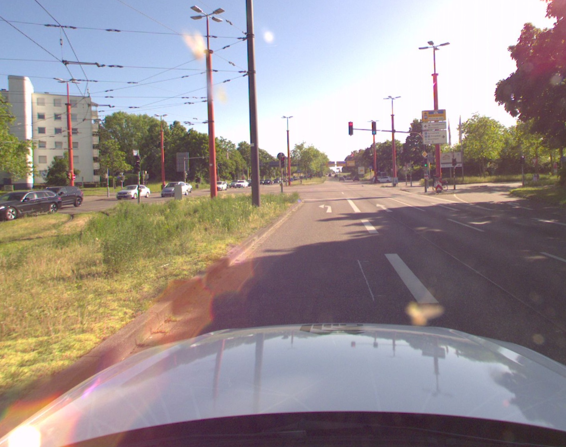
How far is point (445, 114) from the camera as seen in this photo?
30.6m

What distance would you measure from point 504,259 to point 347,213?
9612 mm

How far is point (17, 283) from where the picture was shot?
5605mm

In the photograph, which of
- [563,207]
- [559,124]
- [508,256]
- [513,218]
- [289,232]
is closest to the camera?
[508,256]

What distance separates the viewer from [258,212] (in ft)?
39.7

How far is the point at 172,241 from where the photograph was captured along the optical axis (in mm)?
9119

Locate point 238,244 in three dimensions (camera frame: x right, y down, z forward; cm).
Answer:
(-89, 39, 838)

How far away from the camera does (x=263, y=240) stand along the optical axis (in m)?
9.79

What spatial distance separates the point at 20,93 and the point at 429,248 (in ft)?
281

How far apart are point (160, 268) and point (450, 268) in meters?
4.63

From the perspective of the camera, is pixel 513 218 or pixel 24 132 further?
pixel 24 132

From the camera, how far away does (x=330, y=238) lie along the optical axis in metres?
9.87

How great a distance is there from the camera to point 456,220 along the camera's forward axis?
12.5 m

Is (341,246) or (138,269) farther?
(341,246)

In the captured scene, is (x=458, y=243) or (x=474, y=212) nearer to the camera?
(x=458, y=243)

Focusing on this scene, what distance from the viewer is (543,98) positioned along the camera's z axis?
63.6 feet

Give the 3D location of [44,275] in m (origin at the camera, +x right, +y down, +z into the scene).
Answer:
(-3.50, 0.72, 6.34)

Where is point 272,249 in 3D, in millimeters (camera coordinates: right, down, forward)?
(-174, 527, 8390)

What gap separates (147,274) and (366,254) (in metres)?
3.95

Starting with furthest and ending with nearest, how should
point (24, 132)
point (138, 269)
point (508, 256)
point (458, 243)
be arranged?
point (24, 132), point (458, 243), point (508, 256), point (138, 269)

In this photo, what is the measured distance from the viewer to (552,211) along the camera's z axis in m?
14.7

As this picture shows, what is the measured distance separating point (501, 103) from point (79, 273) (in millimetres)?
24918

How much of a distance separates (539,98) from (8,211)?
29.1 metres
